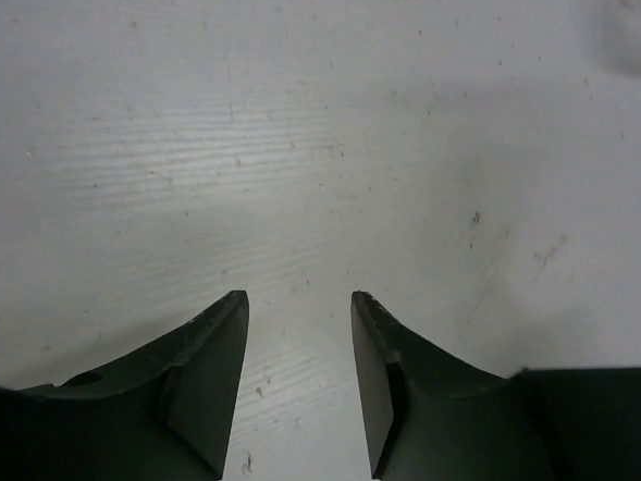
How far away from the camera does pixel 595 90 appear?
1.162ft

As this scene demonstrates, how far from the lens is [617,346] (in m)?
0.371

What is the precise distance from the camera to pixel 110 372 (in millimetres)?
78

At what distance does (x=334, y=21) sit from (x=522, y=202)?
0.595 ft

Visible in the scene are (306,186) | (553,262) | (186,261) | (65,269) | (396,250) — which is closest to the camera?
(65,269)

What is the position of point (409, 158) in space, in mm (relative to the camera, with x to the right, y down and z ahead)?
(52, -48, 252)

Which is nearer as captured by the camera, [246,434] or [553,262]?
[246,434]

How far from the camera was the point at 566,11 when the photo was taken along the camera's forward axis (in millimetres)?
334

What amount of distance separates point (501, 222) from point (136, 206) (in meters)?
0.232

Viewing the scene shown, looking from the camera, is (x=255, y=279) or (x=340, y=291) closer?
(x=255, y=279)

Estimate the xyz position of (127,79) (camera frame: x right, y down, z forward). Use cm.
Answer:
(-8.0, -6.7, 17.6)

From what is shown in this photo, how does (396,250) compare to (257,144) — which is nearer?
(257,144)

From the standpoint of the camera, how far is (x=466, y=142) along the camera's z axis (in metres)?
0.276

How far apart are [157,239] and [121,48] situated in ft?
0.264

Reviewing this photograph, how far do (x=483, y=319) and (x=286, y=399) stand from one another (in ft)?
0.488

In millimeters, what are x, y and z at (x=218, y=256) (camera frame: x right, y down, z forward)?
(-47, 7, 193)

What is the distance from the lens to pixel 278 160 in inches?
8.25

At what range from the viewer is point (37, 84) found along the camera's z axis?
159 mm

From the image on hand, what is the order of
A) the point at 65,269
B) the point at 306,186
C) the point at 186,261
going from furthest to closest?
the point at 306,186 > the point at 186,261 > the point at 65,269

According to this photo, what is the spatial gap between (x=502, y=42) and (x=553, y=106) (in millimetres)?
68

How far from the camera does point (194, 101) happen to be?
18.9 centimetres

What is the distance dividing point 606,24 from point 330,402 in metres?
0.380

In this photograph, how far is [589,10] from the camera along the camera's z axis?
0.349m
